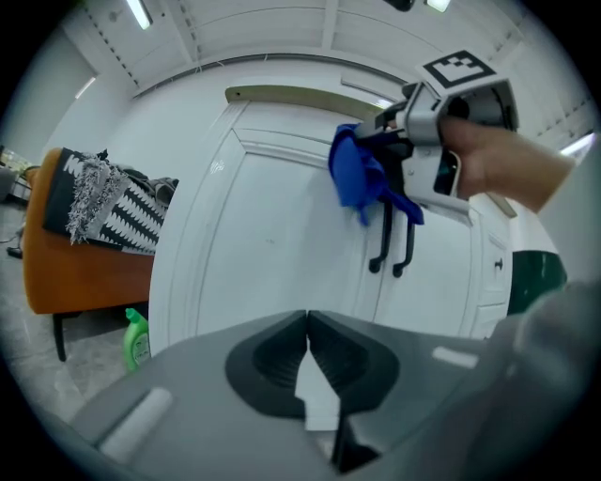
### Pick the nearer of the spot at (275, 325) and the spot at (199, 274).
The spot at (275, 325).

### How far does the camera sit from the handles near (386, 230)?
16.7 cm.

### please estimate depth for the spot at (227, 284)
16.7 cm.

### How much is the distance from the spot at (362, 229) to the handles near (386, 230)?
3.2 cm.

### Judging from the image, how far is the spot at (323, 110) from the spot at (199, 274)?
35.1 cm.

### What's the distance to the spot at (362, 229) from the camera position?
18.8 cm.

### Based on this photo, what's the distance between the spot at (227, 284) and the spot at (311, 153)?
22.3 cm.

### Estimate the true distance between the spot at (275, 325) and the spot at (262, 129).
27.6 cm.

